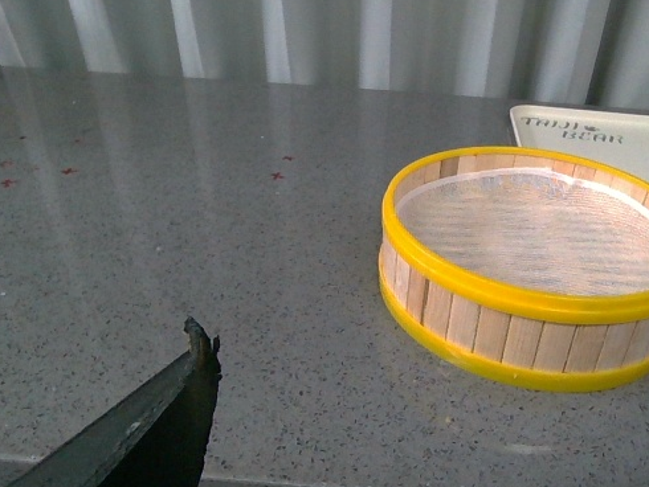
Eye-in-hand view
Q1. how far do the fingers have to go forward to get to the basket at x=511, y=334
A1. 0.155 metres

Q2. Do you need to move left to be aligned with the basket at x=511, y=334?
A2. no

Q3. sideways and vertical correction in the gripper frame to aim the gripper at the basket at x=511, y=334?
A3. right 0.062 metres, down 0.119 metres

